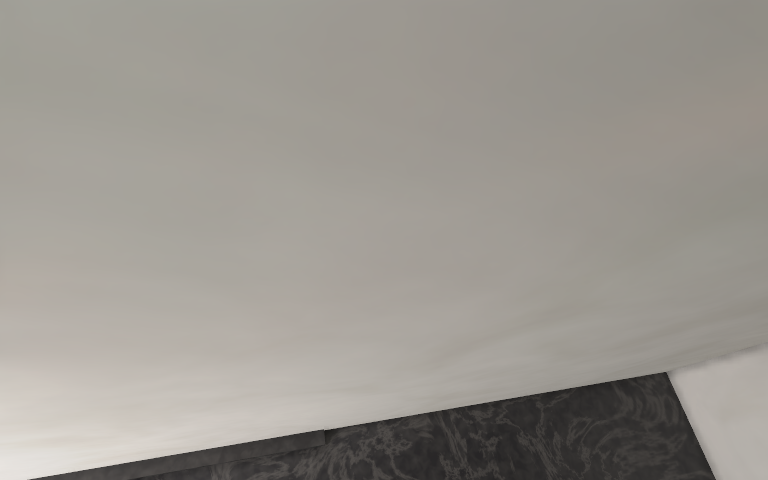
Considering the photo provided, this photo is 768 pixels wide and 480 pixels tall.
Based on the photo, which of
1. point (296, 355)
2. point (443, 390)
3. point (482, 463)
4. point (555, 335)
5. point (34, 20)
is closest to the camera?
point (34, 20)

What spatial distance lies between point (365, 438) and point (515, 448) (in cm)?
67.9

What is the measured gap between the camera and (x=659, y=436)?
2.003 m

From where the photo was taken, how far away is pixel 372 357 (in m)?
0.739

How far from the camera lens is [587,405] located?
2035 mm

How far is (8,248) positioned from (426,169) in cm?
27.7

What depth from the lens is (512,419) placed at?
196.5 cm

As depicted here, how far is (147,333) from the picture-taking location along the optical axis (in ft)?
1.489

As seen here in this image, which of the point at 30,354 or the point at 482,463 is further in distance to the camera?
the point at 482,463

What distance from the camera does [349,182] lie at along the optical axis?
27.4 centimetres

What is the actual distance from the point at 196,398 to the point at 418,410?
1170 millimetres

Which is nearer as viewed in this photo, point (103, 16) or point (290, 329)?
point (103, 16)

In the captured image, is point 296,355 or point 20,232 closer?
point 20,232

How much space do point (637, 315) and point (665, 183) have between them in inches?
21.57

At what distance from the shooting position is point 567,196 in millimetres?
340

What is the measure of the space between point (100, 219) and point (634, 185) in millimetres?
389

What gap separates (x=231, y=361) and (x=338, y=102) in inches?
19.88

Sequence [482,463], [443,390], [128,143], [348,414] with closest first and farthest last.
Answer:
[128,143] → [443,390] → [348,414] → [482,463]

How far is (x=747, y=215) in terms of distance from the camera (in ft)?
1.448

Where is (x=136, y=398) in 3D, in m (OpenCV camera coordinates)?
(-0.418, 0.268, 0.715)

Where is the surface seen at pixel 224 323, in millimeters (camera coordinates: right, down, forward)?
(-176, 92, 466)

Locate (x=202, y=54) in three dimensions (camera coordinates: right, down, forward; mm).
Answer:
(-76, -78, 177)

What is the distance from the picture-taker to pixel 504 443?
191.2 centimetres
